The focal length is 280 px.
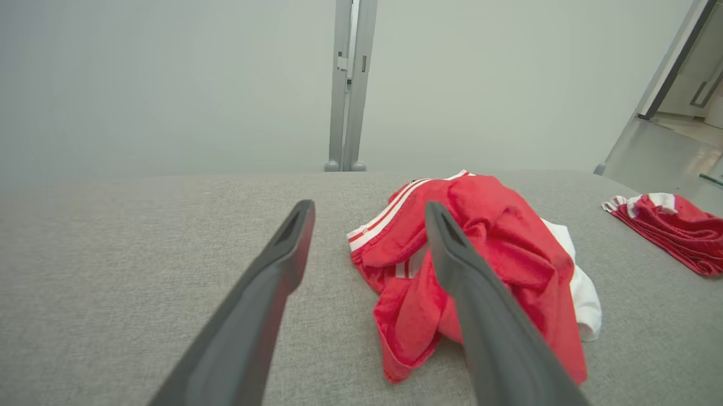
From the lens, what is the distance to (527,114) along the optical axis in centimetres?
78.1

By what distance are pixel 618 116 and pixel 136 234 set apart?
4.138ft

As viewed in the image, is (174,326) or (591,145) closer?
(174,326)

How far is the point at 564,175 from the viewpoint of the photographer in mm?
522

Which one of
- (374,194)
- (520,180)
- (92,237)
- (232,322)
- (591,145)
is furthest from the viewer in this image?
(591,145)

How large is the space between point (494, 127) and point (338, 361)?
0.780 meters

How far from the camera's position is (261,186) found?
1.155ft

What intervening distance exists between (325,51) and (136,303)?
558mm

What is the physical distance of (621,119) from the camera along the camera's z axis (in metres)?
0.876

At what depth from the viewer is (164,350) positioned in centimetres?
17.2

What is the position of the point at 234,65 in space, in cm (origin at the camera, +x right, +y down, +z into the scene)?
(-25.9, -26.3, 56.0)

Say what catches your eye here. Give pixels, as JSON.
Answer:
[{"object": "garment", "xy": [497, 265]}]

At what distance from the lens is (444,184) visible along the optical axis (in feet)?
0.757

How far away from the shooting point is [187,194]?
1.058 ft

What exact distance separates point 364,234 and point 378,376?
108mm

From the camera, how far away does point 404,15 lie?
0.575 m

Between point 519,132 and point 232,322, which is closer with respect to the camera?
point 232,322

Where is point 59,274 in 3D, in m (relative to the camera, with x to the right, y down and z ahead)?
(-0.242, 0.066, 0.208)
